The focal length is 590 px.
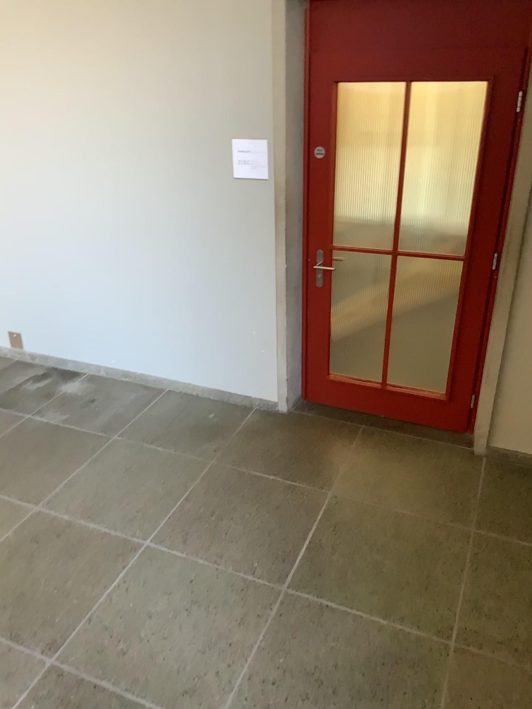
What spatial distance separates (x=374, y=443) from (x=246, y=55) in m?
2.29

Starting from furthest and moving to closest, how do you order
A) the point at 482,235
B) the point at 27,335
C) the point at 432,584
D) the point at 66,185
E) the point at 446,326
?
1. the point at 27,335
2. the point at 66,185
3. the point at 446,326
4. the point at 482,235
5. the point at 432,584

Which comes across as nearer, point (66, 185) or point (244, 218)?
point (244, 218)

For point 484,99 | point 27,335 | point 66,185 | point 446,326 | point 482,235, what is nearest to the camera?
point 484,99

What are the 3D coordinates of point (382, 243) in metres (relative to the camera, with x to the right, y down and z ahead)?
(0.67, -0.59, 3.35)

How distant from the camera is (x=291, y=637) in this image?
7.84 feet

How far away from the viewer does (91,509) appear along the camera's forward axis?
3.08 metres

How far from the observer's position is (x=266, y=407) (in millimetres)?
3908

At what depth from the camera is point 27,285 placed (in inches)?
174

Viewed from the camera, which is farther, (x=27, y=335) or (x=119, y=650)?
(x=27, y=335)

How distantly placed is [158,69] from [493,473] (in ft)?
9.56

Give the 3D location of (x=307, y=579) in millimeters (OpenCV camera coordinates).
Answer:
(192, 1046, 2645)

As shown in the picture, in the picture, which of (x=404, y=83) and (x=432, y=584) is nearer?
(x=432, y=584)

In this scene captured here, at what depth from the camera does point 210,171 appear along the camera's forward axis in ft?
11.1

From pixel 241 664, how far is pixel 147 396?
7.07 ft

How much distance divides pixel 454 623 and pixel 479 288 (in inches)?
66.9

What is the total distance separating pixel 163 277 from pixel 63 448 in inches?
49.2

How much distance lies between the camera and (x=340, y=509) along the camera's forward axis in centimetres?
304

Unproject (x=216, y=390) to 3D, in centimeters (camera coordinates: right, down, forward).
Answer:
(-34, 30, 406)

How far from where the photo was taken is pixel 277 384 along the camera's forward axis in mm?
3830

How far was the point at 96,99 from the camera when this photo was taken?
11.5ft

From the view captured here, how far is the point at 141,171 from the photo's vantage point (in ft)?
11.8

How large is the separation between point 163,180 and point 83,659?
2.56m
